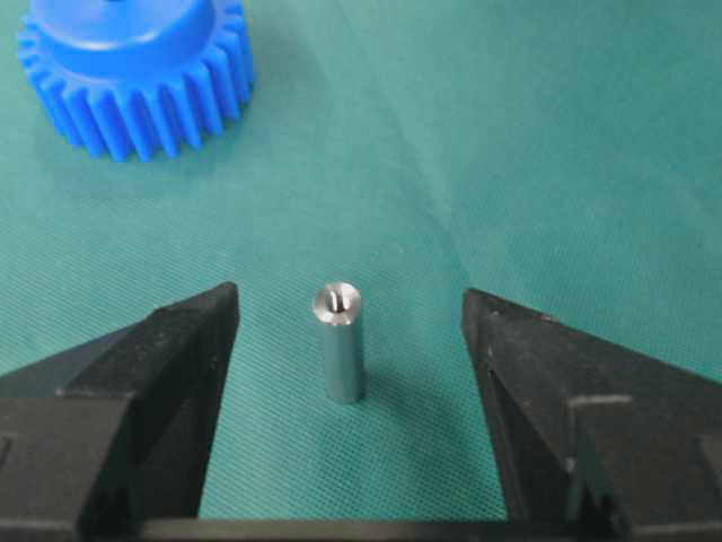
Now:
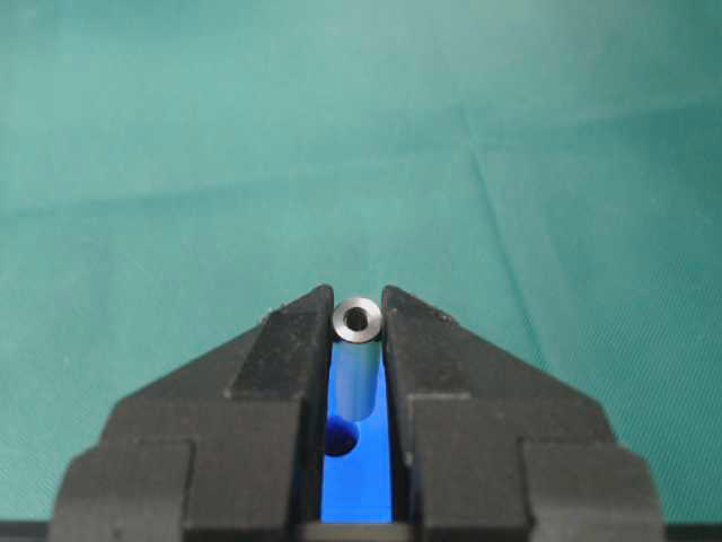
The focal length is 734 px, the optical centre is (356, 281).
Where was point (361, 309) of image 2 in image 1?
moved
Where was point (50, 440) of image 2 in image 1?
out of view
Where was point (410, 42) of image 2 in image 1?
out of view
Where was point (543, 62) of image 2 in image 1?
out of view
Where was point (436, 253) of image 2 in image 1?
out of view
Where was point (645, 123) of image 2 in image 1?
out of view
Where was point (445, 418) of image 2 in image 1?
on the gripper
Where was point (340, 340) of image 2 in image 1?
moved
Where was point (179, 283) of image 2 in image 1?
out of view
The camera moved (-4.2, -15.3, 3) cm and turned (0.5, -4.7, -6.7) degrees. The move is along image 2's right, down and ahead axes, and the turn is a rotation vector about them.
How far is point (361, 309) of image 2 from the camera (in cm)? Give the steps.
In image 1: it moved, so can't triangulate
Estimated depth ≈ 14.2 cm
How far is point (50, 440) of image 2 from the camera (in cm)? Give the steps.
In image 1: out of view, so can't triangulate
Estimated depth ≈ 27.1 cm
